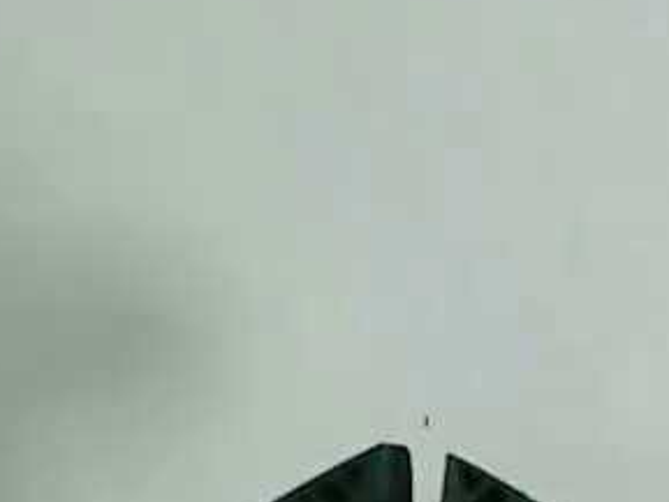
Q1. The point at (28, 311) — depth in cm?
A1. Close to 18.3 centimetres.

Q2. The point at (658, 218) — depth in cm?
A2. Close to 17.6 centimetres.

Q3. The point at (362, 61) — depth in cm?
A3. Close to 17.2 centimetres.

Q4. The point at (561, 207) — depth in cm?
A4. Close to 17.6 centimetres.

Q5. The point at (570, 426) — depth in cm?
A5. Close to 18.4 centimetres.

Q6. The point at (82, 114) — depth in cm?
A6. Close to 17.6 centimetres.

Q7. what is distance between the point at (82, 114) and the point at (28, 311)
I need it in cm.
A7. I'd say 3.4 centimetres.

